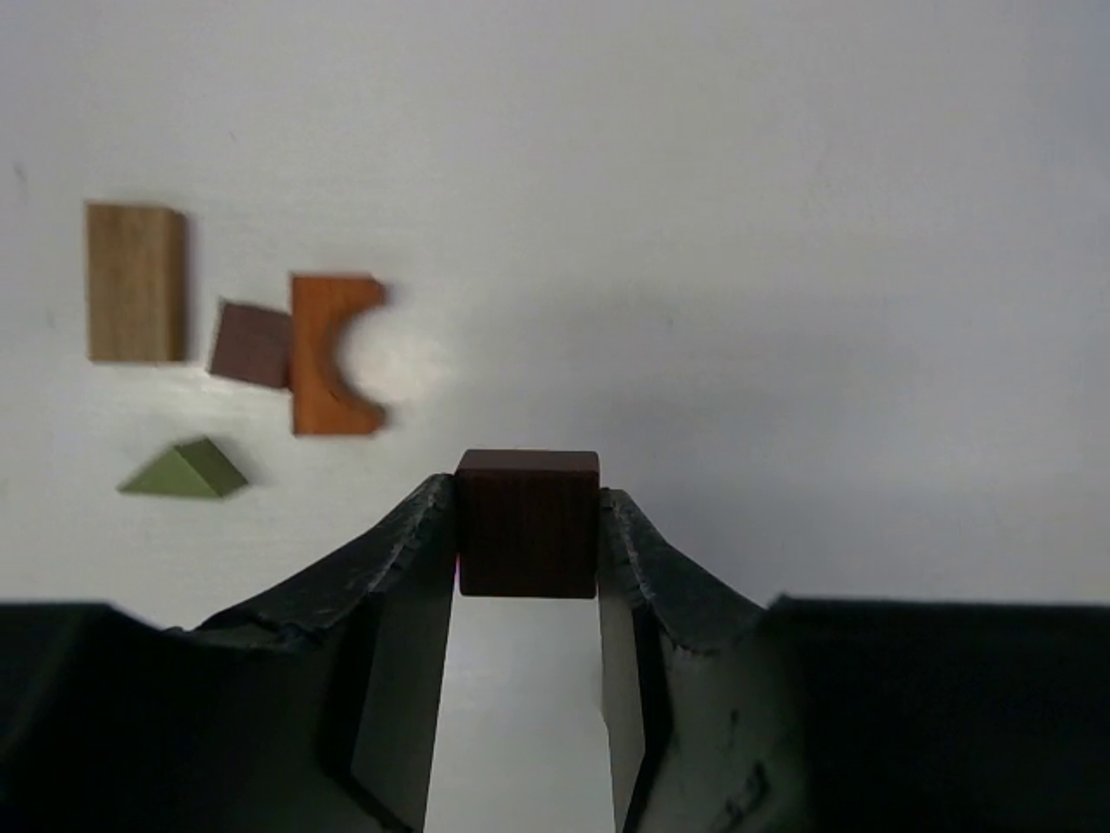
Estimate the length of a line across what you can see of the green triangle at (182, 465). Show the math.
True span ≈ 2.0 cm
Endpoints: (181, 497), (184, 443)
Span in the image = √((184 − 181)² + (497 − 443)²) = 54 px
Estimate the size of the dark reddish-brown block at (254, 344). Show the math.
True span ≈ 2.9 cm
Endpoints: (248, 381), (262, 307)
Span in the image = √((262 − 248)² + (381 − 307)²) = 75 px
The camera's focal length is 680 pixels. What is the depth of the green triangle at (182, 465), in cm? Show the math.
Depth = focal length × true span / span in the image = 680 × 2.0 / 54 = 25.2 cm
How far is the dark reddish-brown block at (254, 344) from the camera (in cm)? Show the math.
Depth = focal length × true span / span in the image = 680 × 2.9 / 75 = 26.3 cm
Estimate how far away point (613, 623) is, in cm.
10.3
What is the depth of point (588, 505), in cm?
14.2
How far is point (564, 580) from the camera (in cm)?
14.8
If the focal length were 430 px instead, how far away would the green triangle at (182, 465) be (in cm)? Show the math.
Depth = focal length × true span / span in the image = 430 × 2.0 / 54 = 15.9 cm
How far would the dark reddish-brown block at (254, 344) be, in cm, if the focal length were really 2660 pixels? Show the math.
Depth = focal length × true span / span in the image = 2660 × 2.9 / 75 = 102.9 cm
